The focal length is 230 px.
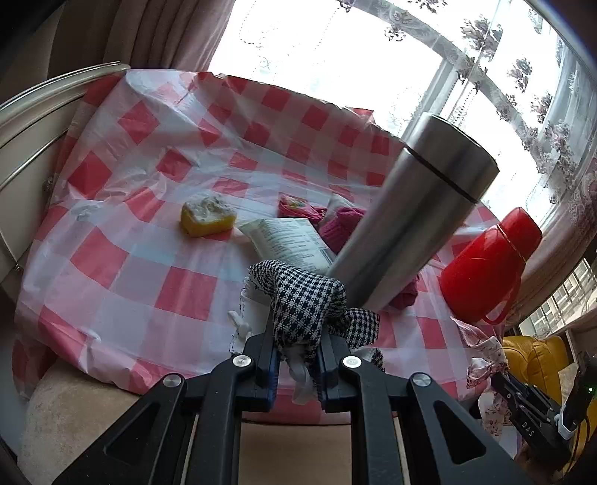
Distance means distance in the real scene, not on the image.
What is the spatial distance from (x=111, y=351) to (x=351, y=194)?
524 millimetres

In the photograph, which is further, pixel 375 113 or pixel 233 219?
pixel 375 113

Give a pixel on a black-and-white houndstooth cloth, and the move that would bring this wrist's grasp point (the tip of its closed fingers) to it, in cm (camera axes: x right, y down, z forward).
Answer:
[308, 299], offset (0.6, -1.7, -3.4)

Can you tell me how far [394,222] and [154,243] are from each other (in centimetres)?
25.3

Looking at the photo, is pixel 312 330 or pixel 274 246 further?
pixel 274 246

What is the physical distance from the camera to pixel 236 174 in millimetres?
405

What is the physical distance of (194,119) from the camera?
0.342 meters

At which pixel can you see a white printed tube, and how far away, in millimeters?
(291, 239), 257 millimeters

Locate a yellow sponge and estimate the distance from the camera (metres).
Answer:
[209,216], 0.264 metres

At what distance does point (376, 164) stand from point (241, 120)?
370mm

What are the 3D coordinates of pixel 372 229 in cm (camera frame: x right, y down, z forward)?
(5.5, -2.0, 15.4)

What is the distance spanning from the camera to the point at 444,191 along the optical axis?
4.24 inches

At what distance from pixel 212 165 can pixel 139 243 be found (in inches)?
9.06

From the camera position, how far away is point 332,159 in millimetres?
565

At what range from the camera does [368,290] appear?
17.1 cm

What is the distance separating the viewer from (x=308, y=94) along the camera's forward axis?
1.568 ft

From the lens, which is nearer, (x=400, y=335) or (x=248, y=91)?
(x=400, y=335)

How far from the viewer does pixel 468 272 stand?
0.320 metres

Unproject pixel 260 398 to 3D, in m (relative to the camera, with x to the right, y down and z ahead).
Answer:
(-0.011, 0.044, 0.062)

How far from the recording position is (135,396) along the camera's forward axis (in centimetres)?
12.9
